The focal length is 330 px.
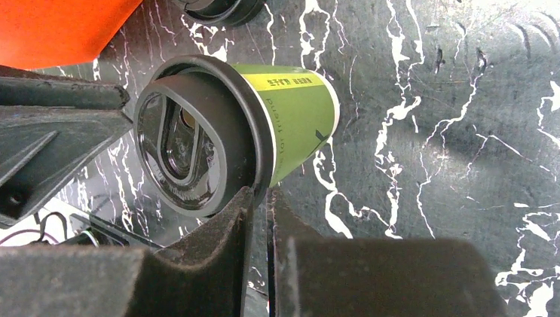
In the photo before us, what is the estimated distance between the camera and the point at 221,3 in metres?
0.227

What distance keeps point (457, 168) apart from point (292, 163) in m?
0.105

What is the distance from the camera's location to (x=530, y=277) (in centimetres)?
19.7

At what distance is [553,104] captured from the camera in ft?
0.547

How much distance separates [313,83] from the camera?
210 mm

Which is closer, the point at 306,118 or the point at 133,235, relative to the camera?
the point at 306,118

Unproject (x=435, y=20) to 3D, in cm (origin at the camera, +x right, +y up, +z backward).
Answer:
(8.9, 7.9, -18.5)

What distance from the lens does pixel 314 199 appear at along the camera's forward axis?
0.272m

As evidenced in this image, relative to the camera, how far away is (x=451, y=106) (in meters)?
0.194

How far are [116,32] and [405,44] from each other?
1.047 ft

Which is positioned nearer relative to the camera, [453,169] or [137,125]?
[137,125]

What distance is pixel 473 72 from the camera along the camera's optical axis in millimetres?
182

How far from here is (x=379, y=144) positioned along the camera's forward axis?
226 millimetres

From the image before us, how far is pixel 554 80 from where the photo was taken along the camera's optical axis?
0.538 feet

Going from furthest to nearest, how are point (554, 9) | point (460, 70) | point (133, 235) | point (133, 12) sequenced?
point (133, 235), point (133, 12), point (460, 70), point (554, 9)

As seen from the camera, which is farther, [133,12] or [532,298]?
[133,12]

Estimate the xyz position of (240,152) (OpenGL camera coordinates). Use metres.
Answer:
(-0.018, 0.003, -0.144)

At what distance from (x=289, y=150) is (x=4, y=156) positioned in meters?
0.141

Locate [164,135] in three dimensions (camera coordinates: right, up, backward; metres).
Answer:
(-0.058, 0.012, -0.163)

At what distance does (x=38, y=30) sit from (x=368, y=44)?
0.301m

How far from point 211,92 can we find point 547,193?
187 millimetres

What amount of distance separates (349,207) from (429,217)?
0.058m

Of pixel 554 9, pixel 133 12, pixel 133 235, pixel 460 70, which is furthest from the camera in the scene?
pixel 133 235
